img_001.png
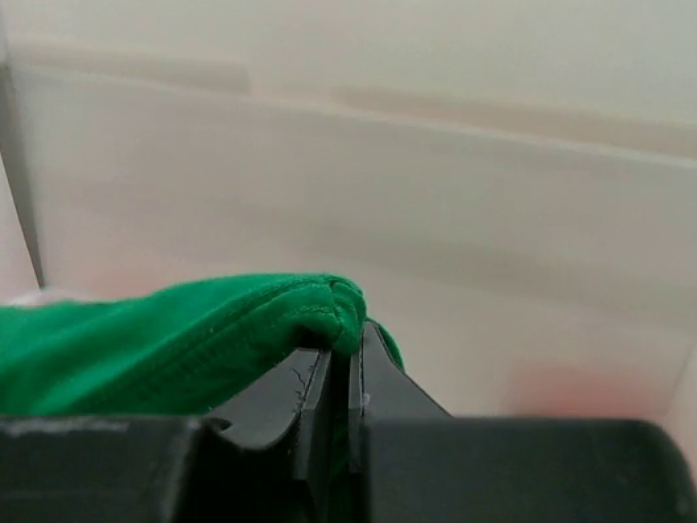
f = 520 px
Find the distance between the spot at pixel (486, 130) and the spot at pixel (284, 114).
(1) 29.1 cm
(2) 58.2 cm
1
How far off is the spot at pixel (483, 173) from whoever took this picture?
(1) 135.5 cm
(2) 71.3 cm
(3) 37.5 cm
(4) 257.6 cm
2
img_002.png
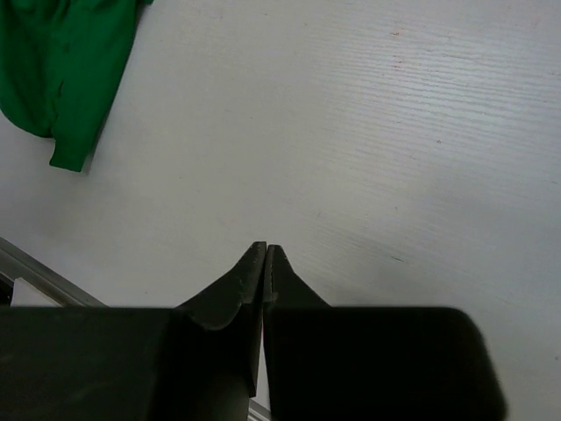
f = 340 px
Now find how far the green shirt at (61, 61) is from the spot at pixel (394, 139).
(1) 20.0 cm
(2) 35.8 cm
2
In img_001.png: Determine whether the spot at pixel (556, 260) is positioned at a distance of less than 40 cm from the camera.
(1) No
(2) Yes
1
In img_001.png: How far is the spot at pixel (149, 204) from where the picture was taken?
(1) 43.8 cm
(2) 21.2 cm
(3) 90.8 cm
3
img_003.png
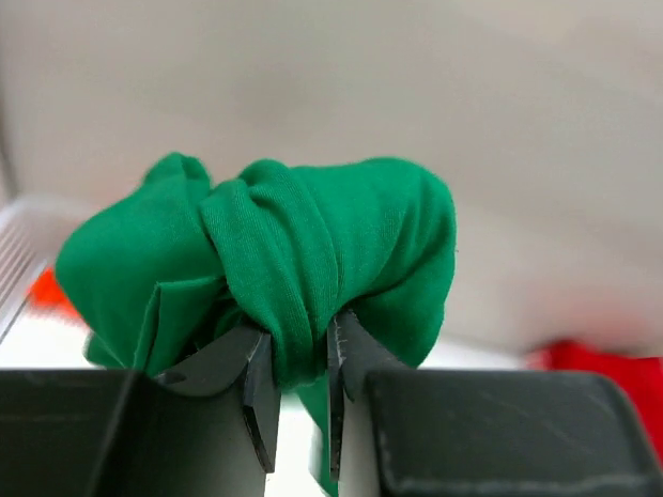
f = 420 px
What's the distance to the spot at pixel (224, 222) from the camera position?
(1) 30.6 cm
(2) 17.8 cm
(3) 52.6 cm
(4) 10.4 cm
4
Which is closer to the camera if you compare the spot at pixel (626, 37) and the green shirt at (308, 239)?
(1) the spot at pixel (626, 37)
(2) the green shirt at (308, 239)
2
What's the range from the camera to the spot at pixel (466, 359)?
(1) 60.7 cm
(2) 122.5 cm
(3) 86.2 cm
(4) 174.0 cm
3
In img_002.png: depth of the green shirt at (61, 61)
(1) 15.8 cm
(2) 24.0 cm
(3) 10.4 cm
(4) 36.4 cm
4
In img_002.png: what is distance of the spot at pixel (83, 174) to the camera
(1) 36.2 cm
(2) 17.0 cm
1
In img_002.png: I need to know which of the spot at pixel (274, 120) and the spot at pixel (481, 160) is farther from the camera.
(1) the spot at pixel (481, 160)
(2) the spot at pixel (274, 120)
2
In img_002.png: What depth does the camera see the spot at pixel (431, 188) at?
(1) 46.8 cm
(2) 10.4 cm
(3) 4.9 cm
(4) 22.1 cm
4
